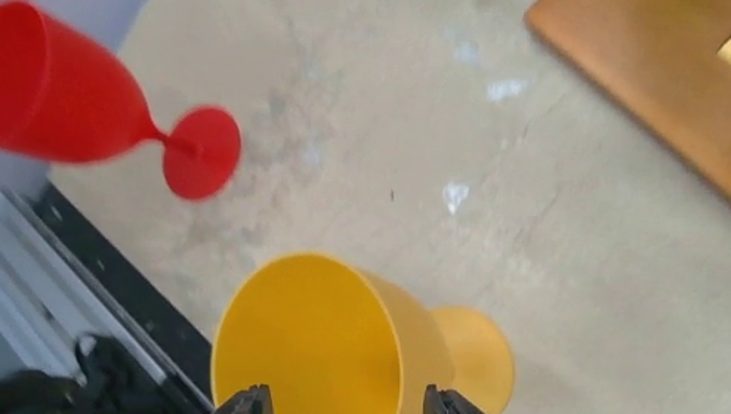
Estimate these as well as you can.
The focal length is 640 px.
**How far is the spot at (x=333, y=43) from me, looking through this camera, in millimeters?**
459 millimeters

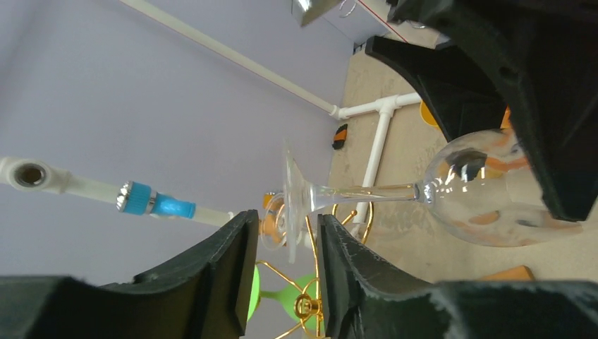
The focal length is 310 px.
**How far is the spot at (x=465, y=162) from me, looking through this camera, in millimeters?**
159 millimeters

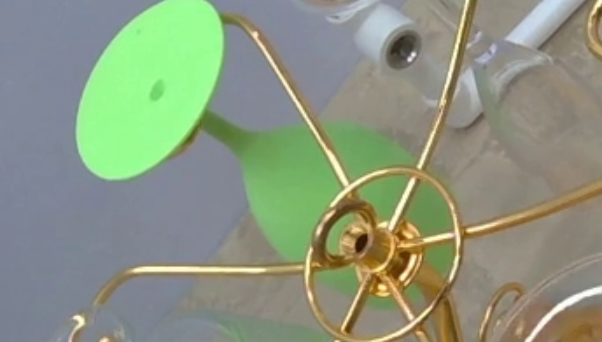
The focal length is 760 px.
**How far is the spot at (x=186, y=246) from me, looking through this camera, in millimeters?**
743 millimeters

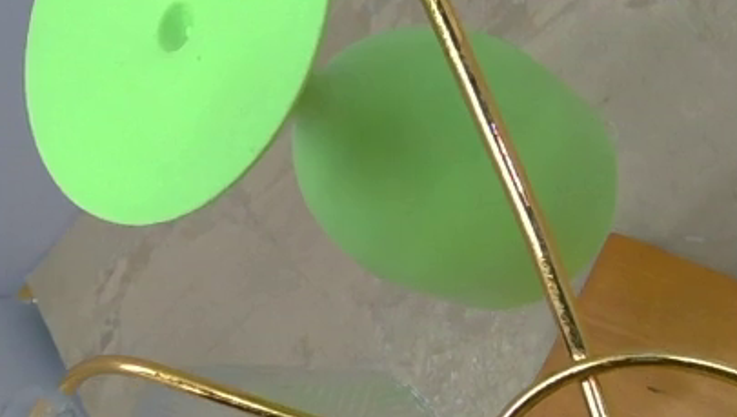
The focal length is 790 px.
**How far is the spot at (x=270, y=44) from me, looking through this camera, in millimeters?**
131 millimeters

